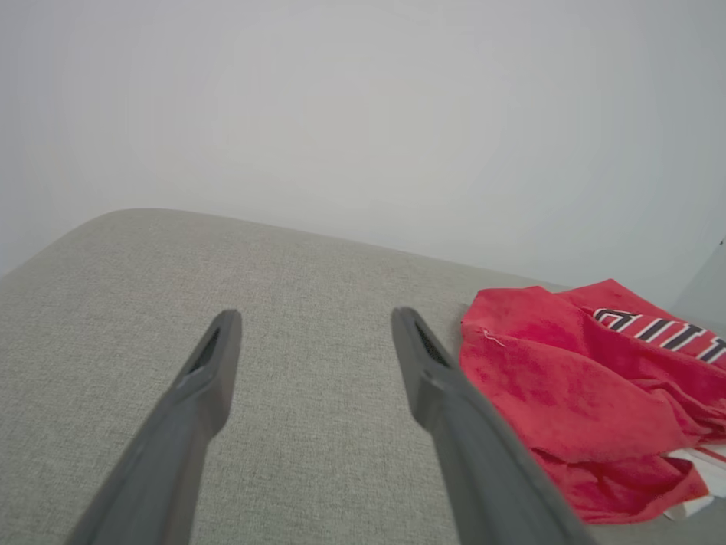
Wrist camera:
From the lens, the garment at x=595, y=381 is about 25.3 centimeters away.
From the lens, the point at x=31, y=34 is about 46.7 centimeters away.
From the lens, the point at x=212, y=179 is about 60.4 centimeters away.
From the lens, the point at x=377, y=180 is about 63.1 centimeters away.
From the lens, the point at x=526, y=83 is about 57.6 centimeters away.
